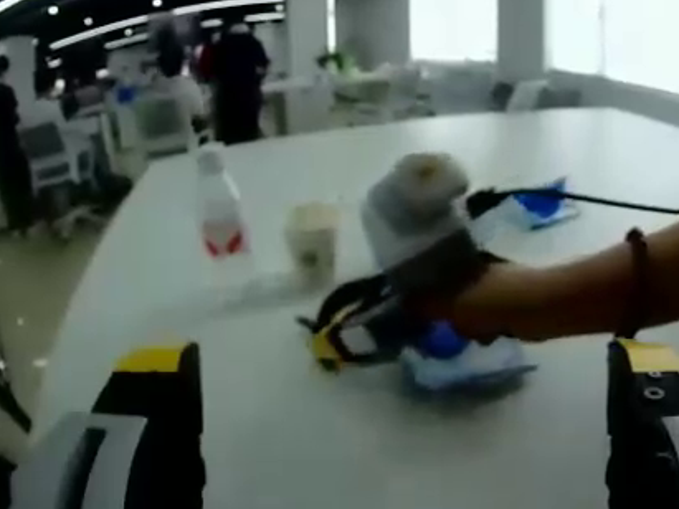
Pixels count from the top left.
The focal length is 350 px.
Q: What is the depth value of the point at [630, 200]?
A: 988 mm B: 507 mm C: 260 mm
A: B
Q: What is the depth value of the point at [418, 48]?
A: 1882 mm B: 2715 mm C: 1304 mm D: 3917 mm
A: D
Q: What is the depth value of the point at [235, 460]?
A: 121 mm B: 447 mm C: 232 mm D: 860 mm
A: C
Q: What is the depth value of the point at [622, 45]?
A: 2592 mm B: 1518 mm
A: B
